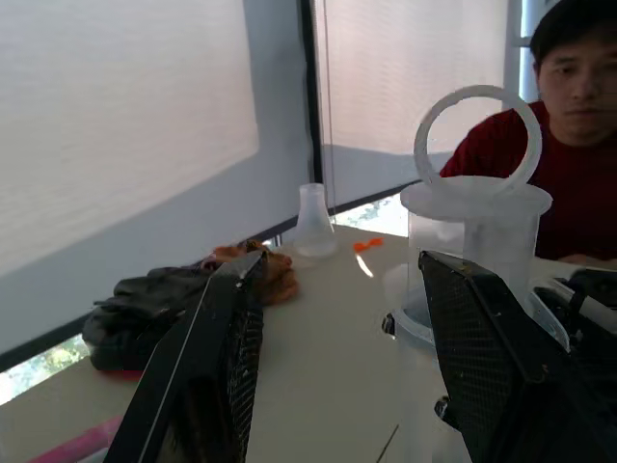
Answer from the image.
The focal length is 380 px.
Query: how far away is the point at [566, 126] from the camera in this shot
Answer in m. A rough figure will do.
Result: 0.81 metres
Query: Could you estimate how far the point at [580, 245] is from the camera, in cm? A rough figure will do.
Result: 87 centimetres
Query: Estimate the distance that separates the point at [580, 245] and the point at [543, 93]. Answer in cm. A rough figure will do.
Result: 36 centimetres
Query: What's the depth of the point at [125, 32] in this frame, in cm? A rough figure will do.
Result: 68 centimetres
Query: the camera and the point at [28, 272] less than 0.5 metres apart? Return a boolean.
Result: False
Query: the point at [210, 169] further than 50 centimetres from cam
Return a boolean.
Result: True
